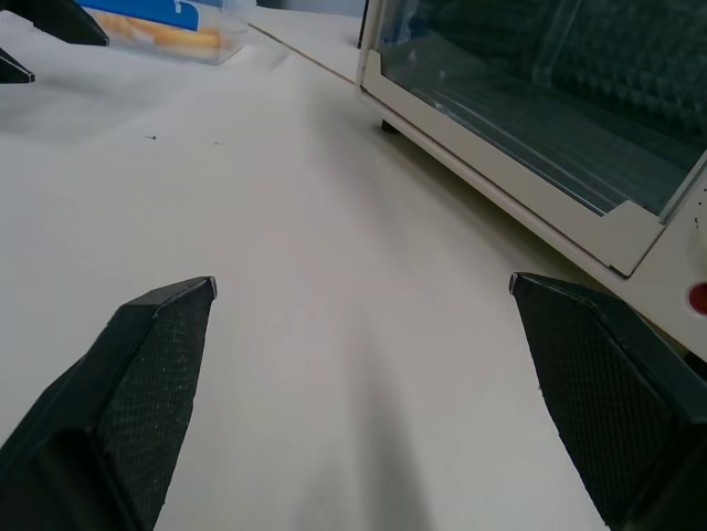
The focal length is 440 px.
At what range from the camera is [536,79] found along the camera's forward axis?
0.410 metres

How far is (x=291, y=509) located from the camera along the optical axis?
0.119 m

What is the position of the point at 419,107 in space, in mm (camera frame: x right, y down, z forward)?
(51, -110, 306)

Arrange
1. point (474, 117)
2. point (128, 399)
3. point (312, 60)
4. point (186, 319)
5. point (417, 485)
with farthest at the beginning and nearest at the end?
point (312, 60)
point (474, 117)
point (417, 485)
point (186, 319)
point (128, 399)

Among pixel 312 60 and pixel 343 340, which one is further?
pixel 312 60

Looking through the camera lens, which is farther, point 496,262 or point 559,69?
point 559,69

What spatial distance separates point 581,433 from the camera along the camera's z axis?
0.074 meters

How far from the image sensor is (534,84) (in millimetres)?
404

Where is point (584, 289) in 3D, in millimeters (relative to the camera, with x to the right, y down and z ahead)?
(44, 5, 80)

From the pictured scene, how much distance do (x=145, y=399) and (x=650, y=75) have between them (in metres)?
0.401

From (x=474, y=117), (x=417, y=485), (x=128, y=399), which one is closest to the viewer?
(x=128, y=399)

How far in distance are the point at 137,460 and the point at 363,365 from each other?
109mm

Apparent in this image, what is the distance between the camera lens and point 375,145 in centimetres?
33.7

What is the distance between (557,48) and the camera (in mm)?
417

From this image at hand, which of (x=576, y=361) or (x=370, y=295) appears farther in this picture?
(x=370, y=295)

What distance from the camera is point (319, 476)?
0.129 meters

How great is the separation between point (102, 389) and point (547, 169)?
253mm

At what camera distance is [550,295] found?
0.086 metres

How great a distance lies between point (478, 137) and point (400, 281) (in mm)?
118

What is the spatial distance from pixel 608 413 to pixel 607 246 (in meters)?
0.162

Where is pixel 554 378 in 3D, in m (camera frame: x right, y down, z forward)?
(0.040, 0.022, 0.084)

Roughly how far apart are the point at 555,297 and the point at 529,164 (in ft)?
0.627

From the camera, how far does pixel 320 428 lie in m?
0.142
